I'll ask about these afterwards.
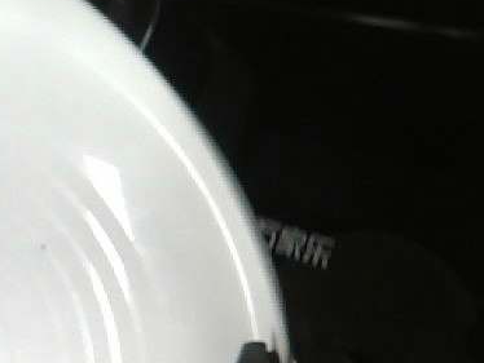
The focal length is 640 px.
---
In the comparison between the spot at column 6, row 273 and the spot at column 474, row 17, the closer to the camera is the spot at column 6, row 273.
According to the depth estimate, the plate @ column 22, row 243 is 13.7 centimetres from the camera.
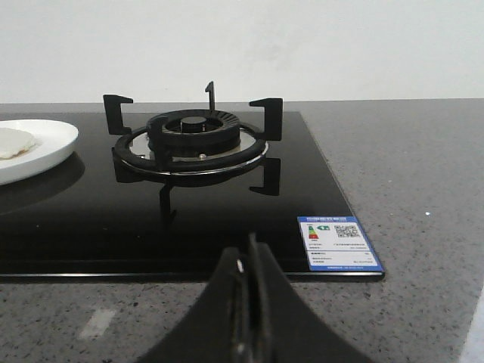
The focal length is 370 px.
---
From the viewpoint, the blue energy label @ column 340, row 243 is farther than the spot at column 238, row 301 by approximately 17.9 centimetres.
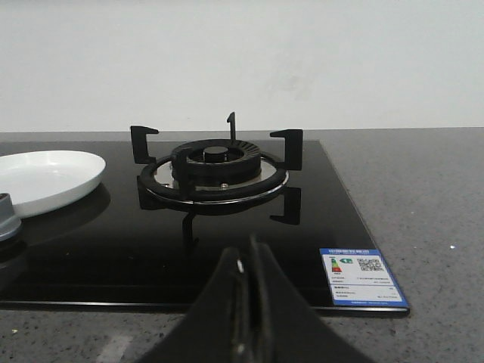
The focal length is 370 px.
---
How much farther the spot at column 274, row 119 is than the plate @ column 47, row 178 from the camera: 25.5 centimetres.
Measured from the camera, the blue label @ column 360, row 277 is 26.7 centimetres away.
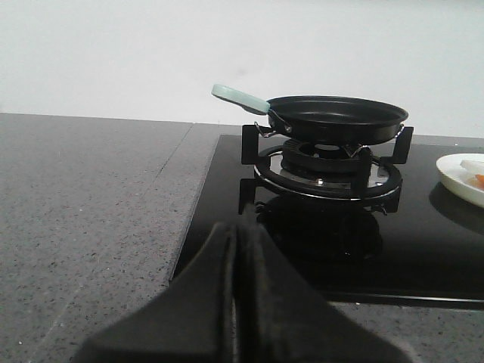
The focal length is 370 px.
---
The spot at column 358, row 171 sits 40.7 centimetres from the camera.
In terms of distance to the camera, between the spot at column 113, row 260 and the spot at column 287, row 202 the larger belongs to the spot at column 287, row 202.
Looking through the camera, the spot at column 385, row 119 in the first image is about 32.1 centimetres away.
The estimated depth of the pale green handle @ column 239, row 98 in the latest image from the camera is 35.8 centimetres.
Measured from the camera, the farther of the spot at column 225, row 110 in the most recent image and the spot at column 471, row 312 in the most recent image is the spot at column 225, row 110 in the most recent image.
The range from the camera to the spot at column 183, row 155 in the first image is 12.4 centimetres.
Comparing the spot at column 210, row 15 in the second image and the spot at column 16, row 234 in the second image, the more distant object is the spot at column 210, row 15 in the second image.
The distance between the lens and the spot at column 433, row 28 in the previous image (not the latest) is 65.0 centimetres.
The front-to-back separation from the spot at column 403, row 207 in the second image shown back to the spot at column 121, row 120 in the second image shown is 14.2 centimetres.
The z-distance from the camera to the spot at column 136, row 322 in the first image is 13.1 centimetres.
